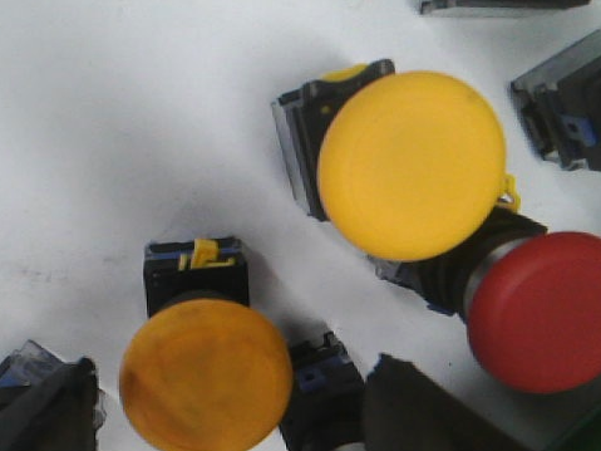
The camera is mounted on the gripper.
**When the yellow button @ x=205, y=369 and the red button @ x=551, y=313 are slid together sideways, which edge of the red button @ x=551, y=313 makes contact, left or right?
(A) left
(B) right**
A

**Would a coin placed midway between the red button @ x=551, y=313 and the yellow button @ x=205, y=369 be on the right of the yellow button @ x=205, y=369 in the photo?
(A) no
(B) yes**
B

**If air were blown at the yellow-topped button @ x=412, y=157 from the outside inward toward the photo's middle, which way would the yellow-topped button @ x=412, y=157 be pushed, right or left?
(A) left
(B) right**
A

